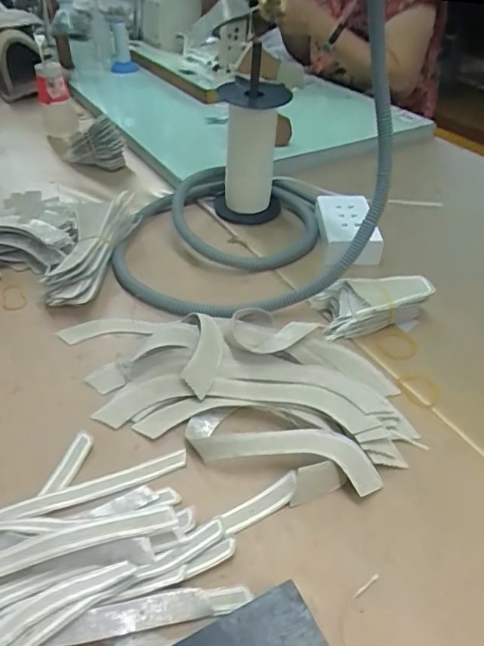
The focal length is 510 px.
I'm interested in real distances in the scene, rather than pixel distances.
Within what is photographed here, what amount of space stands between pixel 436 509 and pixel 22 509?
0.320 meters

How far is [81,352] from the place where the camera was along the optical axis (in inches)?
20.70

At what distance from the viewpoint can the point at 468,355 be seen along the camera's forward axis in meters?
0.527

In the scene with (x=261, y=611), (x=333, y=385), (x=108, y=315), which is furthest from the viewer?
(x=108, y=315)

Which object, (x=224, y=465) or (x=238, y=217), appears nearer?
(x=224, y=465)

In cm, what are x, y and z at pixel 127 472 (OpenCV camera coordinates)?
(-9.6, 12.4, 42.4)

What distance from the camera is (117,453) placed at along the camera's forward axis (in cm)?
44.0

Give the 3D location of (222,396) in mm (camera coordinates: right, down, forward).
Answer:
(-18, 69, 475)

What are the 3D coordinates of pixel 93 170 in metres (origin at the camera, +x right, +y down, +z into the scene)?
(-0.242, -0.248, 0.832)

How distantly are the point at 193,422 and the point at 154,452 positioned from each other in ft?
0.142

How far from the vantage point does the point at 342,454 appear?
0.409 m

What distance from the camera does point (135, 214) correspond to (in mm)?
699

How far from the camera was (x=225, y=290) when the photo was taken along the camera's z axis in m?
0.636

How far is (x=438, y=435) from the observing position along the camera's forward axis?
450 mm

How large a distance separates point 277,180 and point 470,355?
356 millimetres

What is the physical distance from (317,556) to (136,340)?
28.5 cm

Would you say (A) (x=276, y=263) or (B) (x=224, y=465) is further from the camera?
(A) (x=276, y=263)

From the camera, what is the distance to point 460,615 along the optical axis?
0.338 meters

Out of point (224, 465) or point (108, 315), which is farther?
point (108, 315)

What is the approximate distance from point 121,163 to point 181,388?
19.35 inches

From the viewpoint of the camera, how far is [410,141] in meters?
0.901

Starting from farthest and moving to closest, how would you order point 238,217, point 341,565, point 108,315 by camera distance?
point 238,217 → point 108,315 → point 341,565

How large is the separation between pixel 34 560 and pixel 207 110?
2.774 feet
